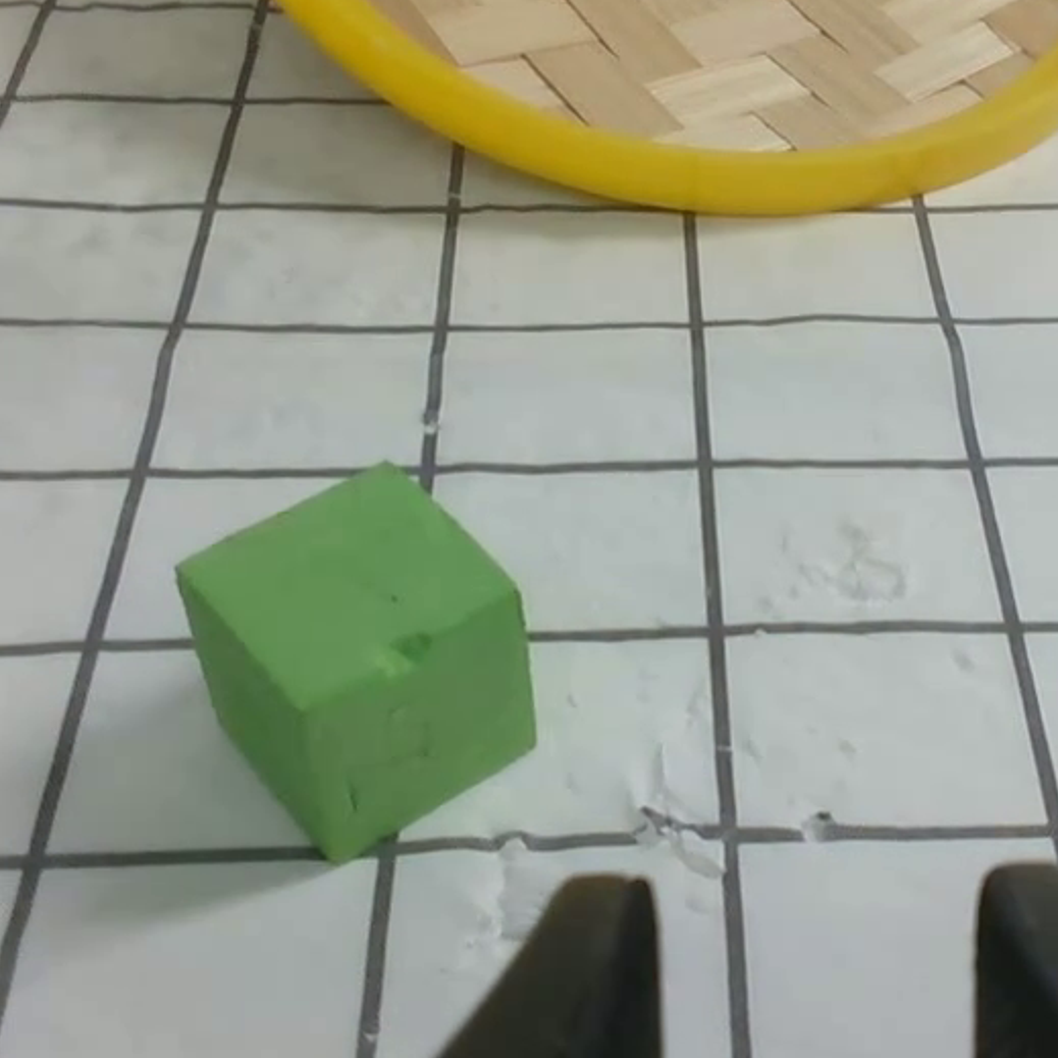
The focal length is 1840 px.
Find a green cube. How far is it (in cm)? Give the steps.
Position in the image: (351, 604)
Opposite edges: (283, 515), (453, 795)
Apparent size = √((453 − 283)² + (795 − 515)²) = 328 px
Physical size ≈ 4.6 cm
Distance = focal length × physical size / apparent size = 1840 × 4.6 / 328 = 25.8 cm
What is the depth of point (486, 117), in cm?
37.0
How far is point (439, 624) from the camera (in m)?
0.244
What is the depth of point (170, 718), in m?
0.278
